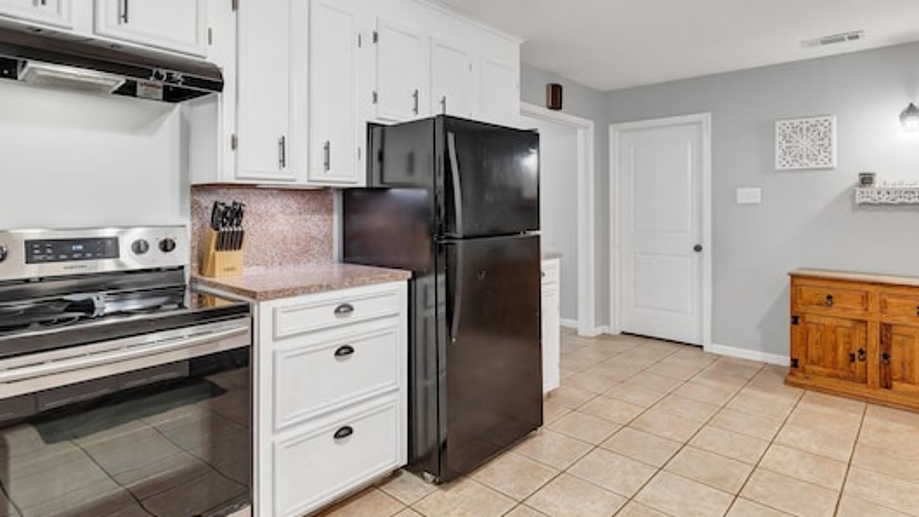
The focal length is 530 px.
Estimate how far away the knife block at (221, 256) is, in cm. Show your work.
Endpoints: (222, 231), (222, 278)
Real size ≈ 20.2 cm
Size in pixels = 278 − 231 = 47 px
Depth = focal length × real size / size in pixels = 530 × 20.2 / 47 = 227.8 cm
